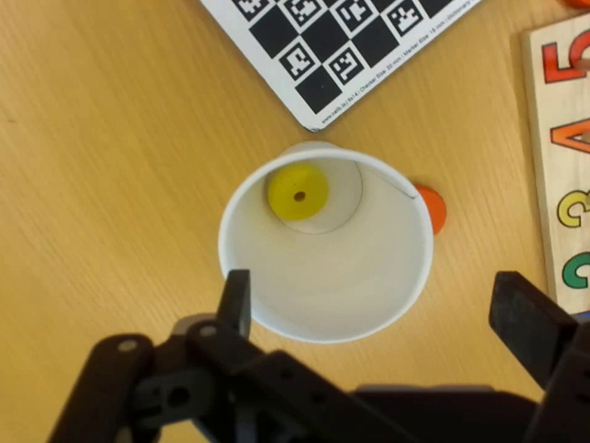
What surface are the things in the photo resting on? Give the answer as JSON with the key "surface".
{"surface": "light brown tabletop with a wood grain"}
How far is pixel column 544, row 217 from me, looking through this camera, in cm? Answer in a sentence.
The estimated depth of pixel column 544, row 217 from the camera is 28.7 cm.
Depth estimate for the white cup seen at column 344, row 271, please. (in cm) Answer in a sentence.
From the viewpoint of this photo, the white cup seen at column 344, row 271 is 23.6 cm away.
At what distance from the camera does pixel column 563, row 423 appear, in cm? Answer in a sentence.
Pixel column 563, row 423 has a depth from the camera of 7.7 cm.
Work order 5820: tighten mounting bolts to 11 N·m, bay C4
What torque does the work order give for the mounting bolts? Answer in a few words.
11 N·m
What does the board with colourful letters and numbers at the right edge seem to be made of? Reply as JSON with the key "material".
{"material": "wood"}
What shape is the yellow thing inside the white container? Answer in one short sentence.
It is round, with a small hole in the middle.
